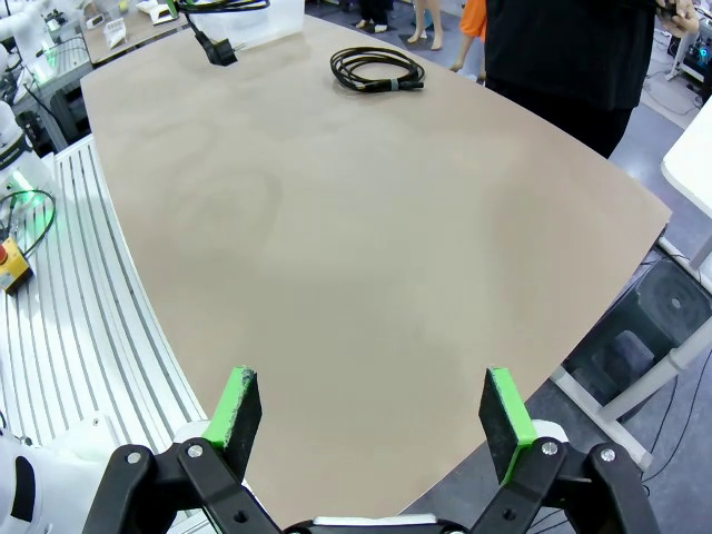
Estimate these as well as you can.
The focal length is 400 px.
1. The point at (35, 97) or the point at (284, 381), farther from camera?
point at (35, 97)
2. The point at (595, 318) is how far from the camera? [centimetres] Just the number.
34.2
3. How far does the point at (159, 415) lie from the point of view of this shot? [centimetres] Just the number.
44.5
